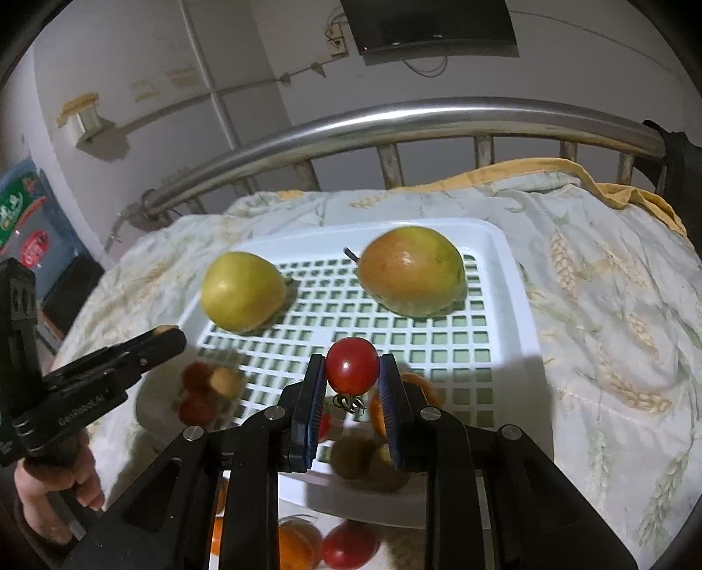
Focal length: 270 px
(1) If I'm looking through this camera, how far away is the spot at pixel x=359, y=385 in cm?
Solution: Maybe 10.9 centimeters.
(2) If I drew a straight line from the spot at pixel x=359, y=385 to the spot at pixel x=320, y=124, how long would it be in cm?
Solution: Roughly 37.2 centimeters in a straight line.
(3) Which has the larger distance to the camera, the spot at pixel x=345, y=398 or the spot at pixel x=529, y=327?
Solution: The spot at pixel x=529, y=327 sits farther back.
